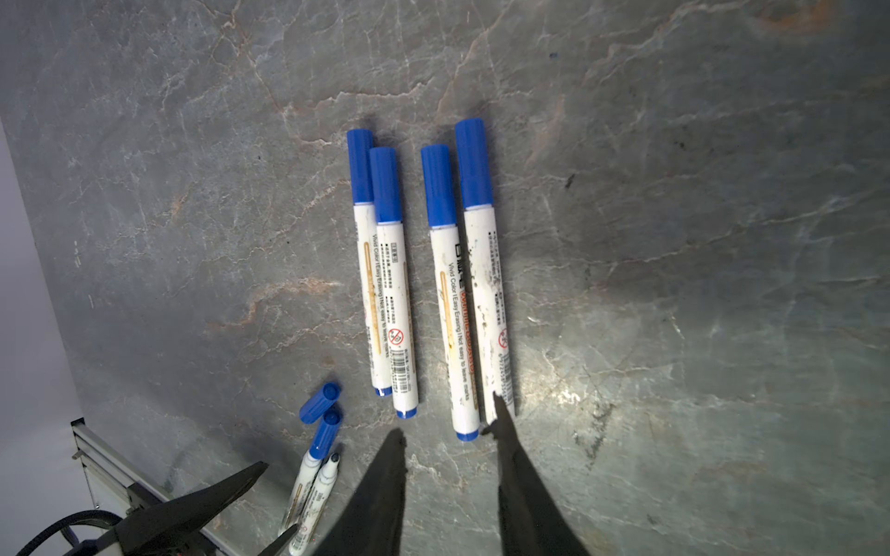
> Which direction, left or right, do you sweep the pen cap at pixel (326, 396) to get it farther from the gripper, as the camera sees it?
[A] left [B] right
A
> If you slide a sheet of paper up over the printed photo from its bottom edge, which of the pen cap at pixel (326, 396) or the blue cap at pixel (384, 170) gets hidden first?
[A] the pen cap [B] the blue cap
A
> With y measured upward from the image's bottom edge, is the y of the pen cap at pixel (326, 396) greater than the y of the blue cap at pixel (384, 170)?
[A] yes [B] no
B
